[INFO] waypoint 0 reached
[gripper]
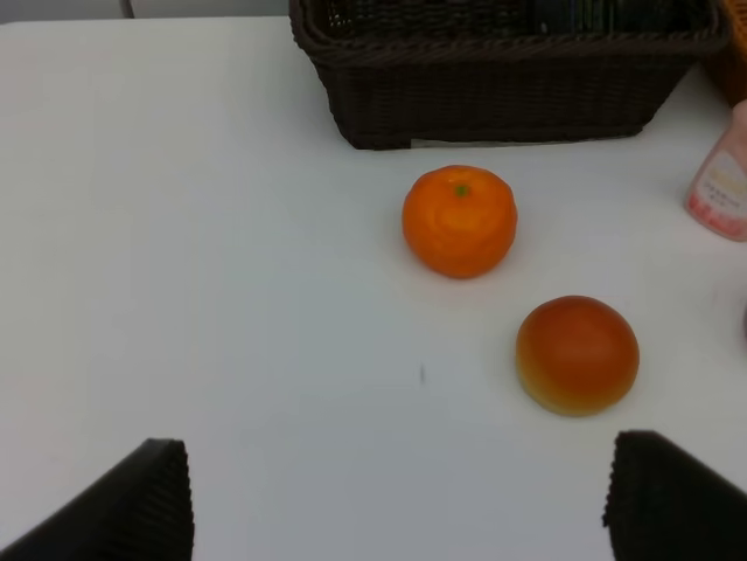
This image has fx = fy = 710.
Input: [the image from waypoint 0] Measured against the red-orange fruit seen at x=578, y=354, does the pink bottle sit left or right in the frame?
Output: right
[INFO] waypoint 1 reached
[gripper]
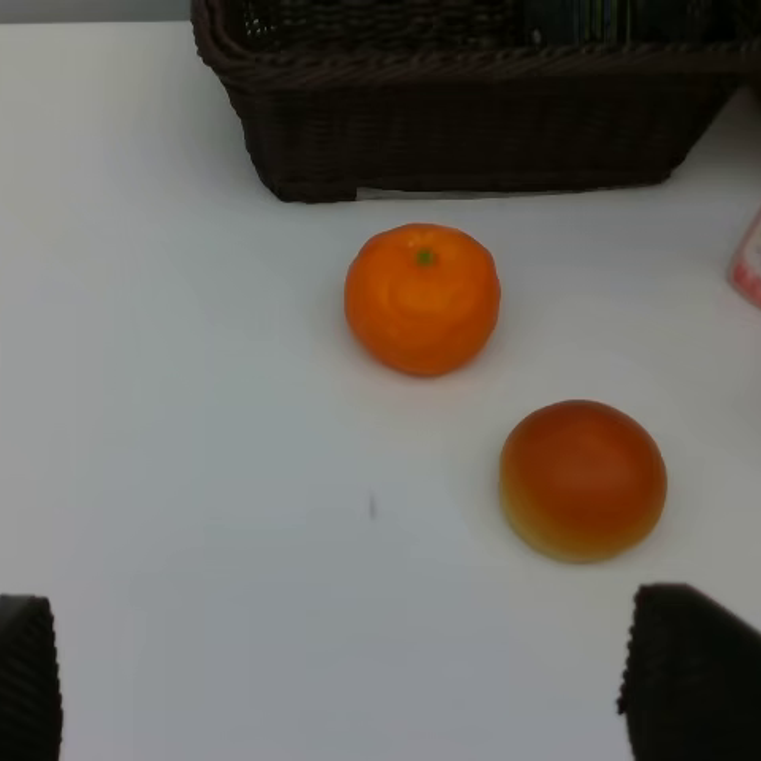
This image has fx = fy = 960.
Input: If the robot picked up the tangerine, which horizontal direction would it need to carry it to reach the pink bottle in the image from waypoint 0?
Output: right
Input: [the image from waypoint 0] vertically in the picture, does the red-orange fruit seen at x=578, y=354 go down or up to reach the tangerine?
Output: up
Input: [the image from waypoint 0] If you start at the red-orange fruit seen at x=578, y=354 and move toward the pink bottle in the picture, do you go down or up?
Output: up
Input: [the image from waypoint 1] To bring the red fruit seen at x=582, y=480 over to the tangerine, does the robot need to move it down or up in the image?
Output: up
